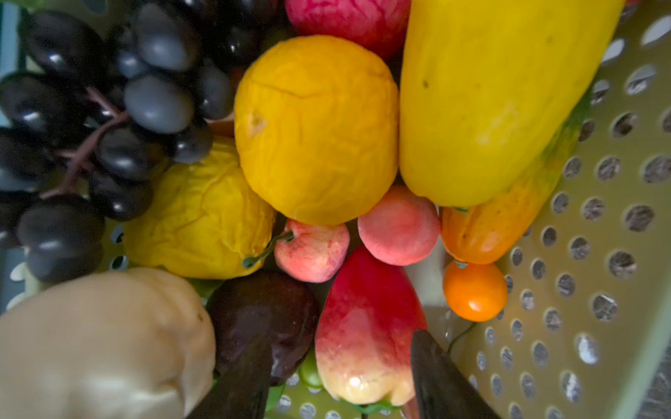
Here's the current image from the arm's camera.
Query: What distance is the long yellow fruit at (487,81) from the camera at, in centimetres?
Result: 6.2 cm
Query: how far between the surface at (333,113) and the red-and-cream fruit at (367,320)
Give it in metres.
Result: 0.084 m
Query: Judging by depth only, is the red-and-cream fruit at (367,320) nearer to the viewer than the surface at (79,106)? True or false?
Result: false
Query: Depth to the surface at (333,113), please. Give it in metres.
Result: 0.081 m
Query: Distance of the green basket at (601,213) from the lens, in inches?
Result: 3.5 in
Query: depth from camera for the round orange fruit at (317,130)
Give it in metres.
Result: 0.083 m
